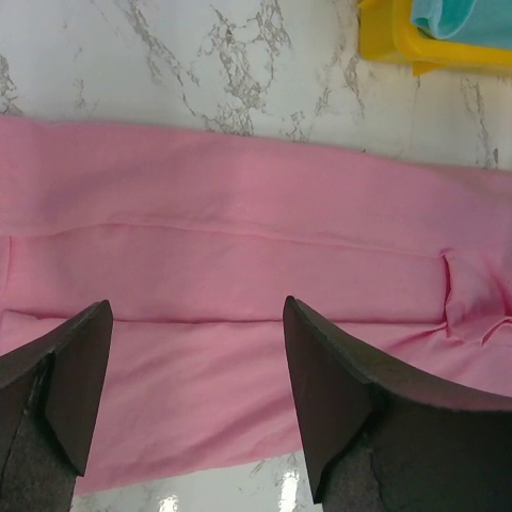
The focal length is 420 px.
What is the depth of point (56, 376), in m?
0.092
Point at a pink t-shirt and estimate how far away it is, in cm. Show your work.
Position in the image: (226, 212)
Opposite edges: (248, 138), (248, 461)
Size in pixels = 461 − 138 = 323 px
True size ≈ 25.7 cm
Distance from the camera = focal length × true size / size in pixels = 420 × 25.7 / 323 = 33.4 cm
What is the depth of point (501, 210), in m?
0.419
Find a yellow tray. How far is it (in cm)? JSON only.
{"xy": [386, 43], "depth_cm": 31.0}
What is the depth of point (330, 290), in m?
0.355
